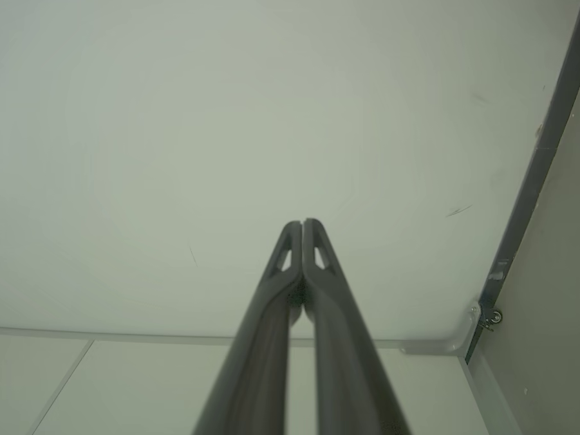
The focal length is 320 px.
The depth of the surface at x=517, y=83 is 63 cm.
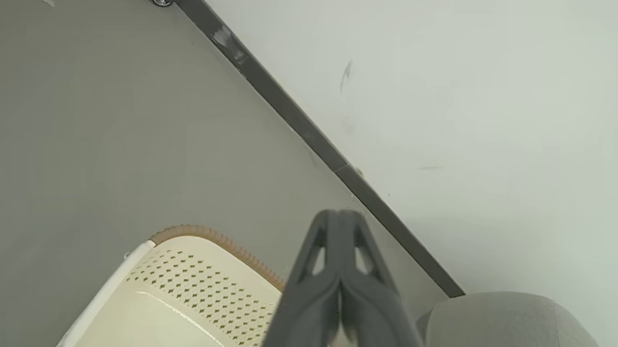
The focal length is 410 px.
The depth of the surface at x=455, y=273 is 105 cm.
